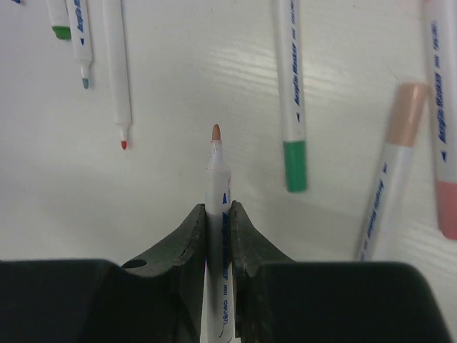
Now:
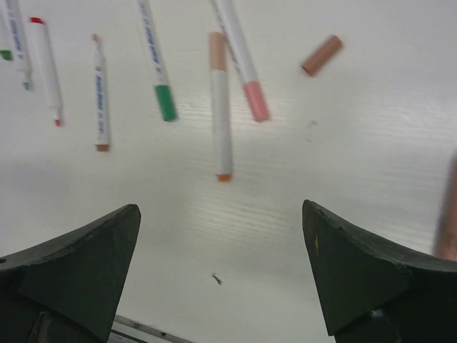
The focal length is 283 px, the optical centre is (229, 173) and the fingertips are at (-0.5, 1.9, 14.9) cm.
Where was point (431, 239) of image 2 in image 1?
out of view
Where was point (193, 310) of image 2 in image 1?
out of view
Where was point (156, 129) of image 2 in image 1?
[270, 194]
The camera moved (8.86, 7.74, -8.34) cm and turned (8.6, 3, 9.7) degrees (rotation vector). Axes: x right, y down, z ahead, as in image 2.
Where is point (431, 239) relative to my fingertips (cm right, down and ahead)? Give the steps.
In image 1: out of view, so can't triangulate
Depth ≈ 20.2 cm
Right of the camera ≈ 14.6 cm
Down from the camera ≈ 4.8 cm
Offset = (right, down, depth) − fingertips = (14.6, 4.8, 20.2) − (-0.5, 1.9, 14.9) = (15.1, 2.9, 5.3) cm
Would closing now pinch that exact spot? no
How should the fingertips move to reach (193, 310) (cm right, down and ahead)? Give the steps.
In image 1: out of view, so can't triangulate
Depth ≈ 26.9 cm
Right of the camera = (x − centre x) × depth / focal length = (193 − 229) × 26.9 / 283 = -3.4 cm
Down from the camera = (y − centre y) × depth / focal length = (310 − 173) × 26.9 / 283 = 13.0 cm
Offset = (right, down, depth) − fingertips = (-3.4, 13.0, 26.9) − (-0.5, 1.9, 14.9) = (-2.9, 11.1, 12.0) cm
Would closing now pinch that exact spot? no
